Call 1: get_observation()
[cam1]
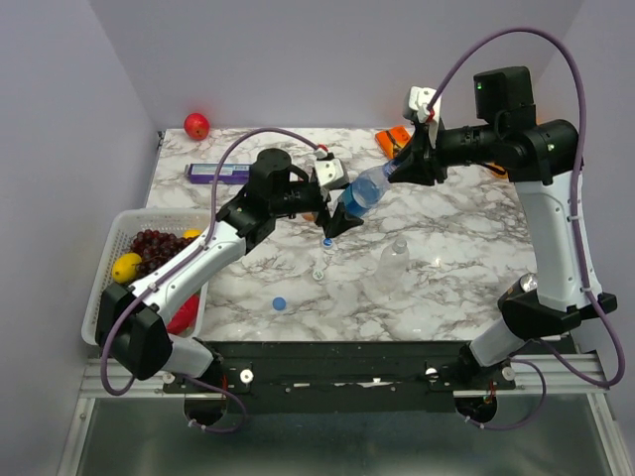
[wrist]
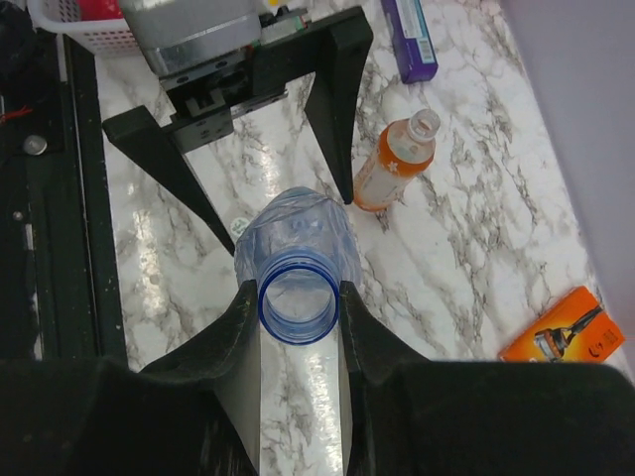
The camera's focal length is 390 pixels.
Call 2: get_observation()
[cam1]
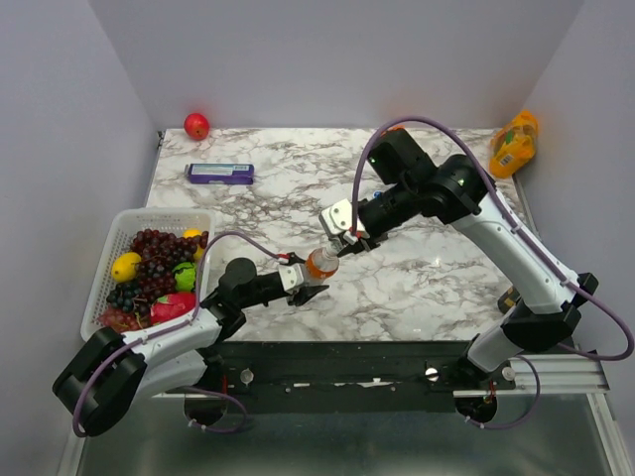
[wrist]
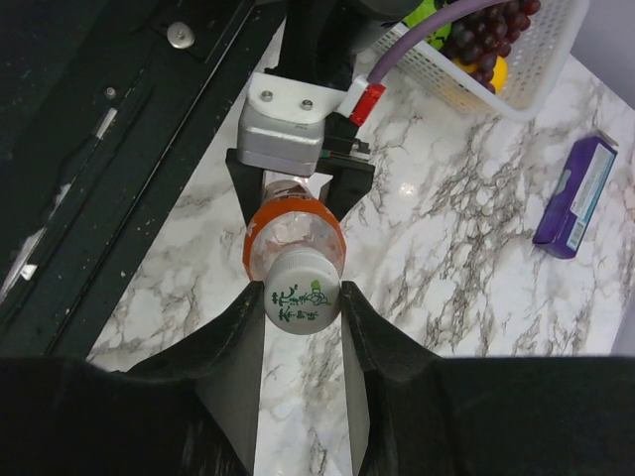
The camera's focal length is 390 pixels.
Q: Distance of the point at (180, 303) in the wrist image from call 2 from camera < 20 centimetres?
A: No
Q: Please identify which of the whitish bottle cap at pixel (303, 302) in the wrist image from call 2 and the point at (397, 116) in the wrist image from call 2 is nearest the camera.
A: The whitish bottle cap at pixel (303, 302) in the wrist image from call 2
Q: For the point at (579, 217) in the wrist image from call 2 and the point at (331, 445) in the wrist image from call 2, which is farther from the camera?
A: The point at (579, 217) in the wrist image from call 2
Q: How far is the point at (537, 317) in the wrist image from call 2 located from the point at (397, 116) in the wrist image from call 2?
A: Approximately 37.2 centimetres
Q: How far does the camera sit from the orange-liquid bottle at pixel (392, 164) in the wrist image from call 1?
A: Approximately 42.5 centimetres
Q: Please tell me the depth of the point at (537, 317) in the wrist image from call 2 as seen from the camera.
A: Approximately 59.4 centimetres
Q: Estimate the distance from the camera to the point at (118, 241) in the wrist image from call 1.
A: Approximately 52.6 centimetres
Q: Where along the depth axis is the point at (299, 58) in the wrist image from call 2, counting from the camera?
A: Approximately 26.3 centimetres
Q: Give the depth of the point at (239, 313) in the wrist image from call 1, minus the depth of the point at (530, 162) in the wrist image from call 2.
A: -48.3 centimetres
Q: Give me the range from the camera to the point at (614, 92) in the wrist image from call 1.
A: Approximately 53.9 centimetres
